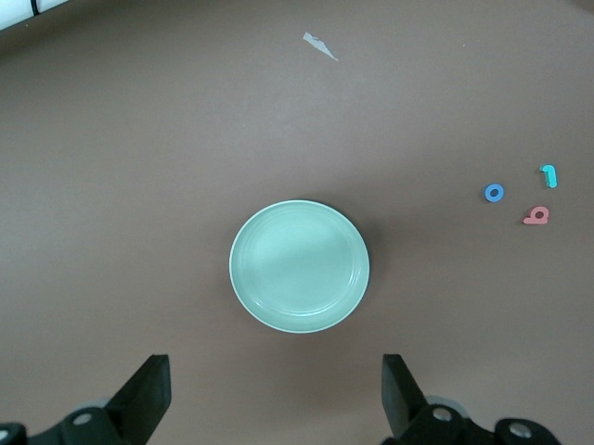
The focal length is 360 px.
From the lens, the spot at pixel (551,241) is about 20 inches away.
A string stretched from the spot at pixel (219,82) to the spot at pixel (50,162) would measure 11 inches.
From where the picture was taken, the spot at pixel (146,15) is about 18 inches away.
